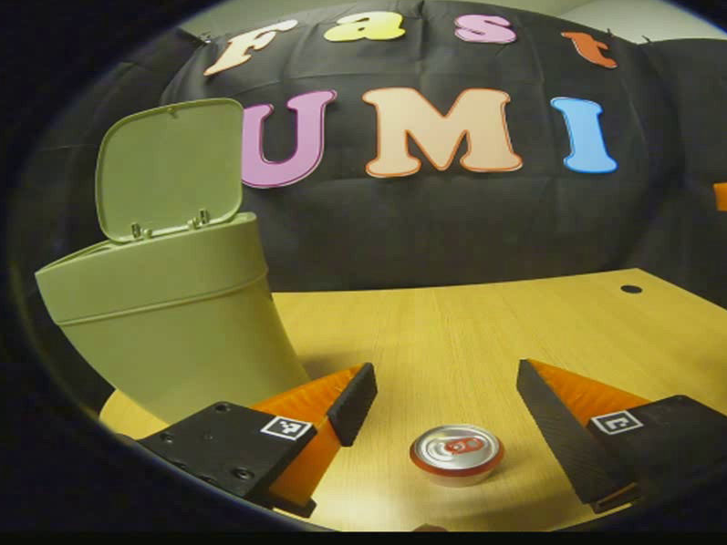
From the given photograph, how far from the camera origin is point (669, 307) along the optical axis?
0.39m

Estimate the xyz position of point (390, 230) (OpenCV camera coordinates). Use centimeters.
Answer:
(6.4, -11.6, 68.7)

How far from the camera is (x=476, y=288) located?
0.70 meters

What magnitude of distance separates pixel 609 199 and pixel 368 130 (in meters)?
0.69

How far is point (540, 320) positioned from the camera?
50.2 centimetres

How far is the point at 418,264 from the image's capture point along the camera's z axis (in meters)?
0.72

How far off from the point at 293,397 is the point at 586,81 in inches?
37.16

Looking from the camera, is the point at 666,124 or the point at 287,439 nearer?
the point at 287,439

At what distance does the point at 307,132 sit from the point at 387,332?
53.8 centimetres

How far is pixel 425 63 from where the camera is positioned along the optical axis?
1.683ft

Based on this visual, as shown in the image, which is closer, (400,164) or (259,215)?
(400,164)

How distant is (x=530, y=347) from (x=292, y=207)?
0.63 meters

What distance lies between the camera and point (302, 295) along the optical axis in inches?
30.76

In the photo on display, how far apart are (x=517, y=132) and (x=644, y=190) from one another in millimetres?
484

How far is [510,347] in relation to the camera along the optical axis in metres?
0.45

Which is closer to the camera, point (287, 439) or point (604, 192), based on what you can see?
point (287, 439)

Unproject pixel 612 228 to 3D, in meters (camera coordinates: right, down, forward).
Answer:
(0.706, -0.141, 0.589)

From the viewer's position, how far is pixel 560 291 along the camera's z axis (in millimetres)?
599

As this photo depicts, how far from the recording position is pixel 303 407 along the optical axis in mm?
107

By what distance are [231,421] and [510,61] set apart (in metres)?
0.85

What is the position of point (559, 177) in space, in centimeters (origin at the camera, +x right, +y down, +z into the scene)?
(47.9, -27.6, 56.0)
